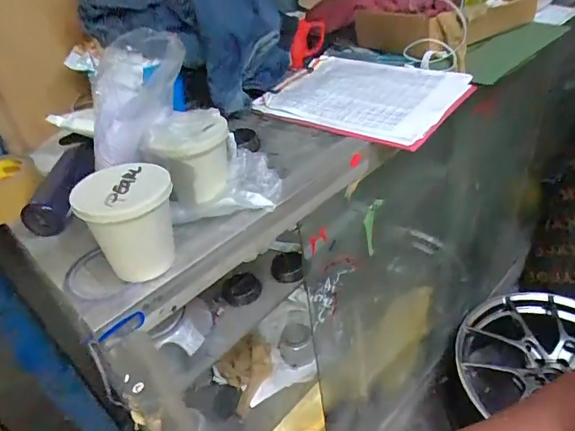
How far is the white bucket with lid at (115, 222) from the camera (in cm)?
44.1
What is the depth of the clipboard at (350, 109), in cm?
71.7
